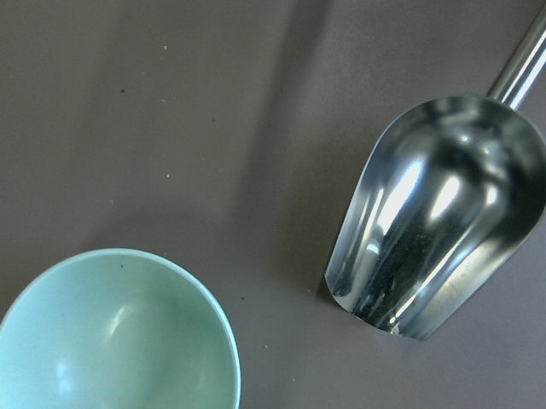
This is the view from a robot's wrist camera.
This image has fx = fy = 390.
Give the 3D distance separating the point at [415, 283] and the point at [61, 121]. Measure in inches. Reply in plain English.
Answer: The distance from the point at [415, 283] to the point at [61, 121] is 10 inches.
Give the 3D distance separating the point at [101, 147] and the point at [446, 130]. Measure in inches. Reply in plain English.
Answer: The distance from the point at [101, 147] to the point at [446, 130] is 9 inches.
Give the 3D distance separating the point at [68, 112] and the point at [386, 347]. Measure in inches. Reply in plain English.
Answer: The distance from the point at [68, 112] to the point at [386, 347] is 11 inches.
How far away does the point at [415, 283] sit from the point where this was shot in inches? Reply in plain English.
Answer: In camera coordinates, the point at [415, 283] has a depth of 9 inches.
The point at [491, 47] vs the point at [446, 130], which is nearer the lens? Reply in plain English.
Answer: In the depth comparison of the point at [491, 47] and the point at [446, 130], the closer one is the point at [446, 130].
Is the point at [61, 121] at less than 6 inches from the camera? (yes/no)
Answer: no
